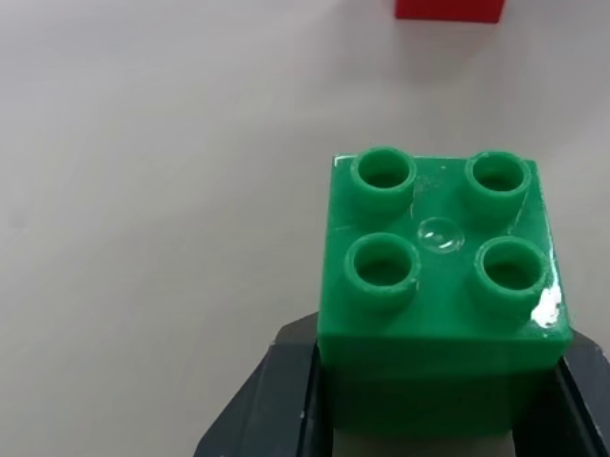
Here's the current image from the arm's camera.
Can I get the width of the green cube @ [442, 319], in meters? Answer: 0.031 m, roughly.
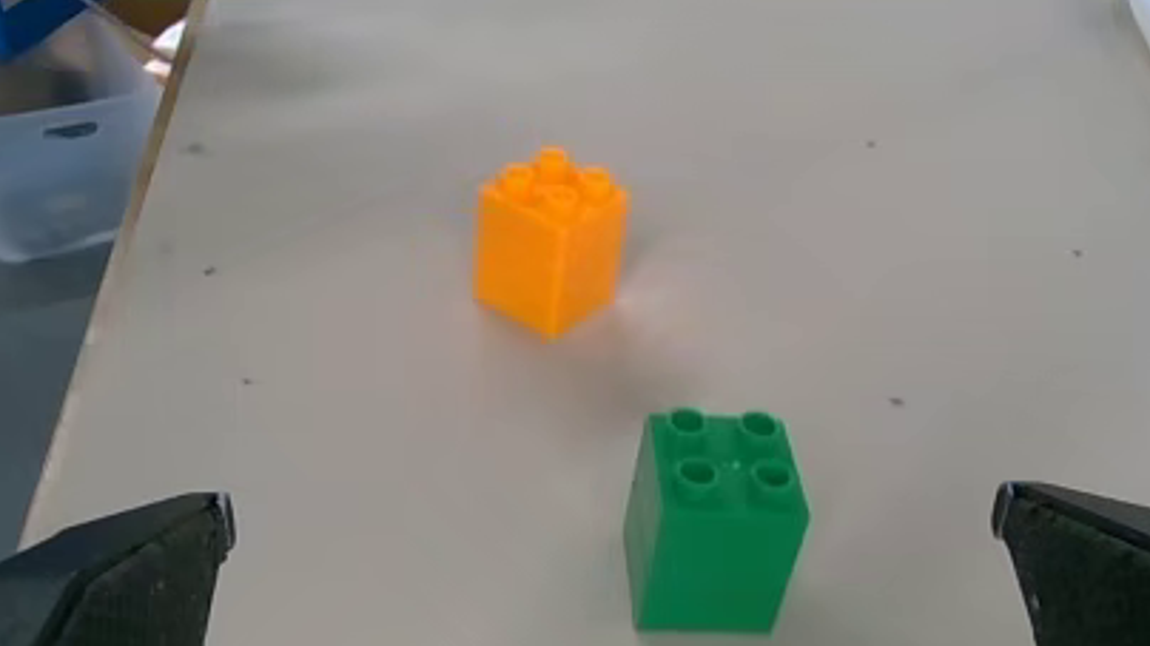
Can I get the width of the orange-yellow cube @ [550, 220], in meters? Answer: 0.040 m, roughly.
